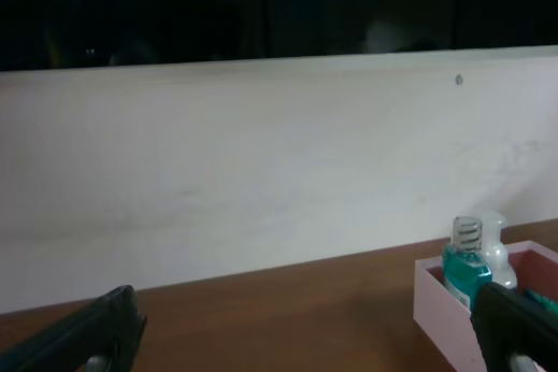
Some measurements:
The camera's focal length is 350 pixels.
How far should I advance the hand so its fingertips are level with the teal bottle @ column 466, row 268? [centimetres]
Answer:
approximately 23.6cm
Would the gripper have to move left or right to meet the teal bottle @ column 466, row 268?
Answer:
right
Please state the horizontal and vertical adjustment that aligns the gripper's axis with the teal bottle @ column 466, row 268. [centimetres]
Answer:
right 17.3cm, down 18.8cm
